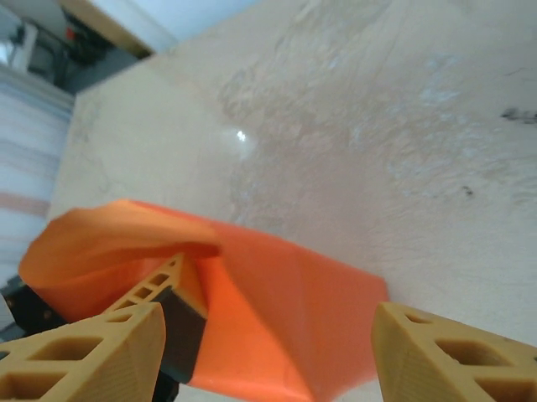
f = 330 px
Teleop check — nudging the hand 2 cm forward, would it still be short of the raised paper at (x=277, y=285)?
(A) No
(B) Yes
(B) Yes

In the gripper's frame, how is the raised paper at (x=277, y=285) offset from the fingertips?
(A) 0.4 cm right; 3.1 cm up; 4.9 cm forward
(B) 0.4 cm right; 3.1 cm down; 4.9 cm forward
(B) 0.4 cm right; 3.1 cm down; 4.9 cm forward

